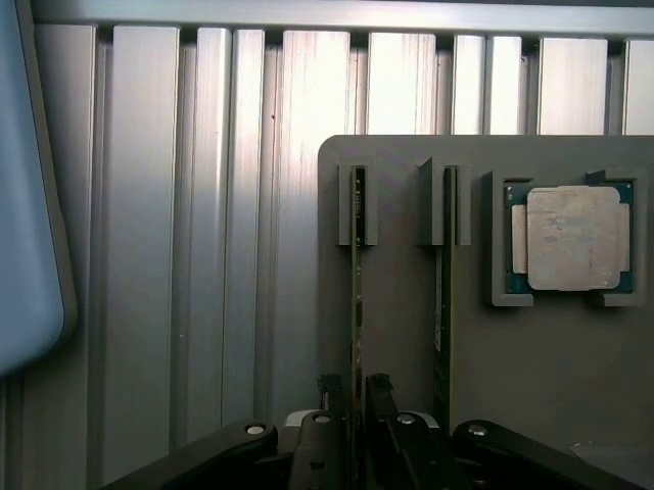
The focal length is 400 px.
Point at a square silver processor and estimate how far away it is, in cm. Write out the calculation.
Position in the image: (575, 227)
Endpoints: (577, 186), (577, 290)
Apparent size = 290 - 186 = 104 px
Real size: about 4.3 cm
Depth = focal length * real size / apparent size = 400 * 4.3 / 104 = 16.5 cm
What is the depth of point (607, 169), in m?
0.167
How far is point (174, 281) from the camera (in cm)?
18.8
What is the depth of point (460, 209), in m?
0.156
